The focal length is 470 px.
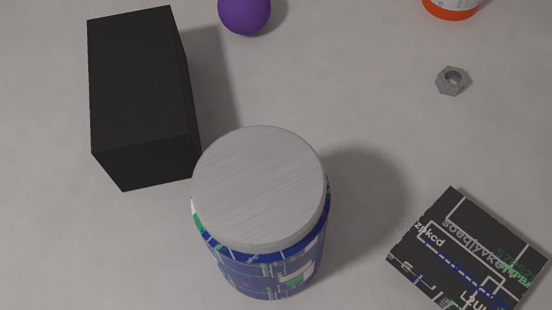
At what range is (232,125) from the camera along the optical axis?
46.0 cm

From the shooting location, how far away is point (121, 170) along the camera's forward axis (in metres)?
0.395

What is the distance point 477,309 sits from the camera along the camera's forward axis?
34.2 centimetres

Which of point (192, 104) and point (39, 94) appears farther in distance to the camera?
point (39, 94)

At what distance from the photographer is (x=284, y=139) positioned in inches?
11.64

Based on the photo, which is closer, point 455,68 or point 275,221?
point 275,221

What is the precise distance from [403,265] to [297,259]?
0.378 feet

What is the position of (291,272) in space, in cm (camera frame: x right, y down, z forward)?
(1.0, 7.9, 31.4)

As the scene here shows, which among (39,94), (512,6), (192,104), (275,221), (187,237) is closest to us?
(275,221)

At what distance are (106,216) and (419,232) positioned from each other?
0.881ft

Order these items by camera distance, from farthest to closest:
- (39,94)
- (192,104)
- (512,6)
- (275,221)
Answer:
(512,6), (39,94), (192,104), (275,221)

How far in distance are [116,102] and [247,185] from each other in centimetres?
16.5

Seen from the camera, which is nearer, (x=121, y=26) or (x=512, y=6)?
(x=121, y=26)

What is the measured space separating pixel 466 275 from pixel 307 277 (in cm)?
12.0

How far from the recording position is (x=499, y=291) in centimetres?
34.8

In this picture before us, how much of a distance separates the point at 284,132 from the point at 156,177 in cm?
16.7

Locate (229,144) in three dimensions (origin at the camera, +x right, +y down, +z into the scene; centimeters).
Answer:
(-2.9, -0.7, 29.6)

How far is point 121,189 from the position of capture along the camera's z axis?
42.2cm

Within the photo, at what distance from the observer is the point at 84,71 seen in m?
0.500

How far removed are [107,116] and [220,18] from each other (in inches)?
6.92

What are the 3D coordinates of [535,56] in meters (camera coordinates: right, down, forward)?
(0.268, -0.101, 0.485)

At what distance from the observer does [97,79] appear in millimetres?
397

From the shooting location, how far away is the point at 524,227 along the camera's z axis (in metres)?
0.399
